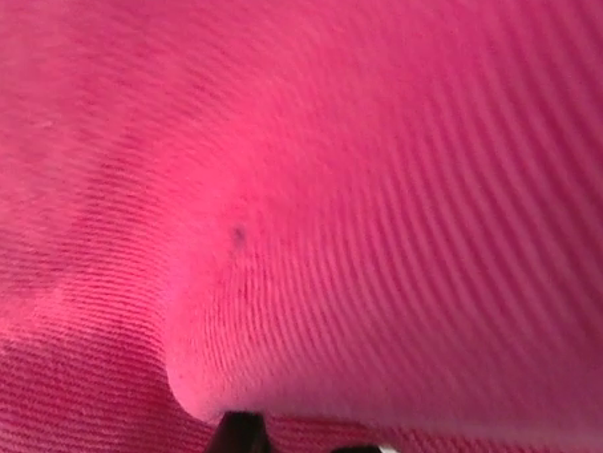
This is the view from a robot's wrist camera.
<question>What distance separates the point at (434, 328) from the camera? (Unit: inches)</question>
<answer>2.5</answer>
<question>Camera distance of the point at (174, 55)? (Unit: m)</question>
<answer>0.076</answer>
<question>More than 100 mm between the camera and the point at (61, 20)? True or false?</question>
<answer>false</answer>
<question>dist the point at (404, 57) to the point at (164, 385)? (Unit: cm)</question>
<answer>8.7</answer>
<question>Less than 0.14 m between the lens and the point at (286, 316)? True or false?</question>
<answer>true</answer>
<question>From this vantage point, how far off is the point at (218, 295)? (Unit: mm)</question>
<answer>88</answer>
